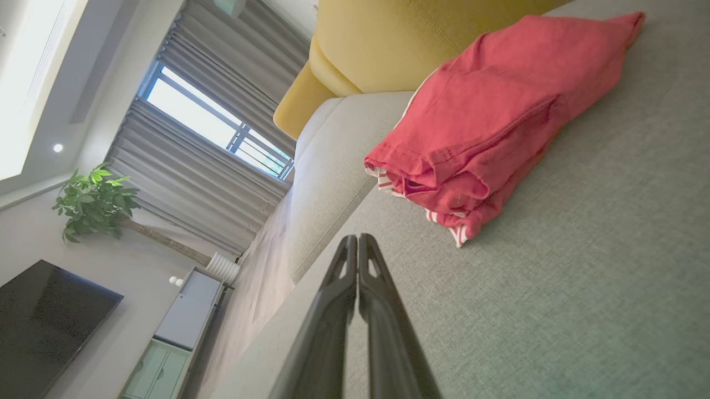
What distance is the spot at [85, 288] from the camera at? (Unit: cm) ~224.0 cm
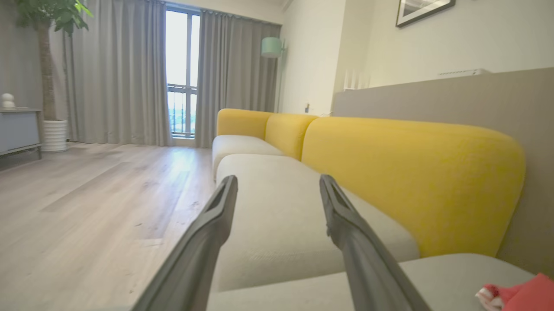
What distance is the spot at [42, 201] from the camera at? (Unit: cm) ~121.8 cm
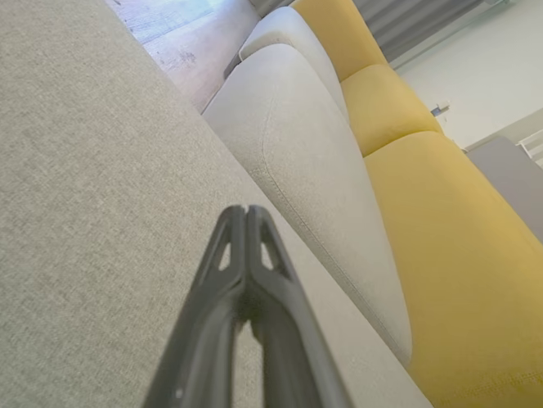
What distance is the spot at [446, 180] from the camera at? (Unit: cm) ~130.2 cm
